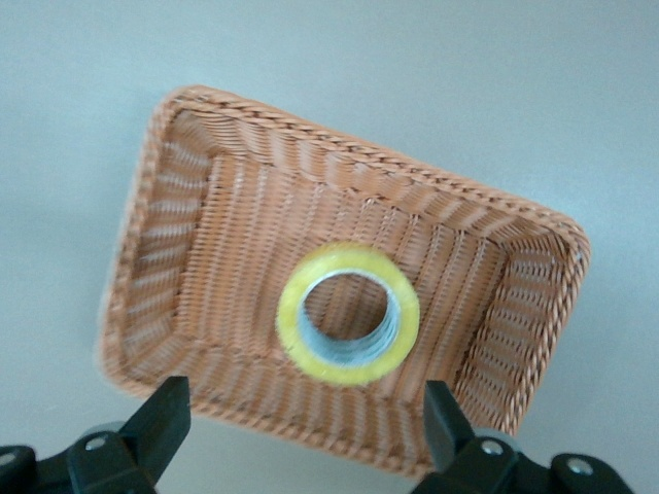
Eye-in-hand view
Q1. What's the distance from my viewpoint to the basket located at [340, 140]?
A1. Relative to the camera, the basket located at [340, 140] sits at a depth of 0.288 m.

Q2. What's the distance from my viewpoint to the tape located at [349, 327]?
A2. Relative to the camera, the tape located at [349, 327] sits at a depth of 0.373 m.

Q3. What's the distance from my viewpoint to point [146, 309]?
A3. Relative to the camera, point [146, 309] sits at a depth of 0.333 m.

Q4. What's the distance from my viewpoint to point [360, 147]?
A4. Relative to the camera, point [360, 147] sits at a depth of 0.291 m.

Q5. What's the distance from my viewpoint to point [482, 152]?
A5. Relative to the camera, point [482, 152] sits at a depth of 0.352 m.

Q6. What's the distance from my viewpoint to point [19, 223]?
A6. Relative to the camera, point [19, 223] sits at a depth of 0.349 m.

